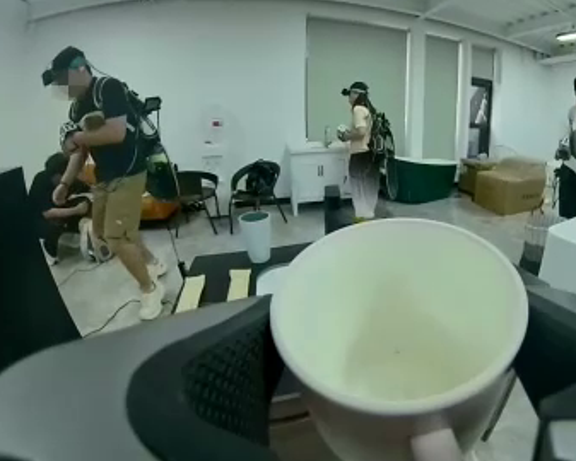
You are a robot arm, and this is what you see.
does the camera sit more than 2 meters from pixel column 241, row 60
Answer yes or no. yes
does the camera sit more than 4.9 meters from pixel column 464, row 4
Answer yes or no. no
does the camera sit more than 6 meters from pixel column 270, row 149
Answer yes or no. no
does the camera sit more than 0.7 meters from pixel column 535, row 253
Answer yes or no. yes
